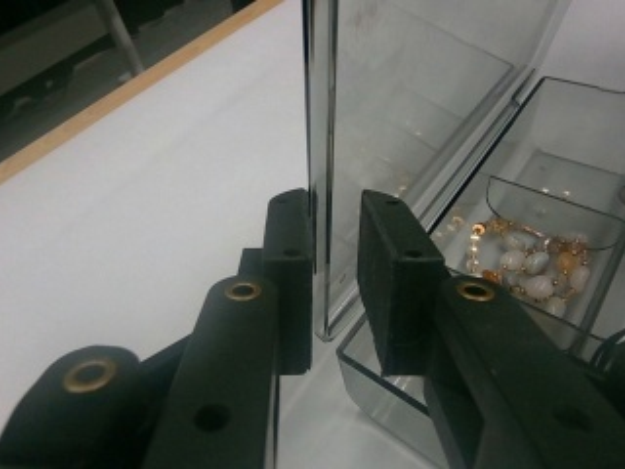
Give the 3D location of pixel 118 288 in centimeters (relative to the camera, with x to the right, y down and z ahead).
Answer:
(-10.2, 2.8, 22.0)

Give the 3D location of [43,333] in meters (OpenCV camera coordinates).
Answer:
(-0.133, 0.049, 0.207)

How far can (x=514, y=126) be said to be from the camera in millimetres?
202

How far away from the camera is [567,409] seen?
0.164 ft

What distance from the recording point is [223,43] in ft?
1.323

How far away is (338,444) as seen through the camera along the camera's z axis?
0.512 ft

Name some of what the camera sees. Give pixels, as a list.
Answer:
- lid (409, 96)

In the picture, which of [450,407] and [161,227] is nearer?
[450,407]

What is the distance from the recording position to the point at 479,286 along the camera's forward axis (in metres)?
0.072

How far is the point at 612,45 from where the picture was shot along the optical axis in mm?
310

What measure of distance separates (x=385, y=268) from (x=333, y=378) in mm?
106

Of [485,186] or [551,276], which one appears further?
[485,186]

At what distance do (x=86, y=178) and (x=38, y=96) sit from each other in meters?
1.831

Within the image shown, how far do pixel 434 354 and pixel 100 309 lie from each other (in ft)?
0.614

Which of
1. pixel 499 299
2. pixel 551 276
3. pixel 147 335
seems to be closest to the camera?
pixel 499 299

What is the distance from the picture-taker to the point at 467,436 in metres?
0.065

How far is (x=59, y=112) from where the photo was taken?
179.2cm

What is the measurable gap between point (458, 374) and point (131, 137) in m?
0.307
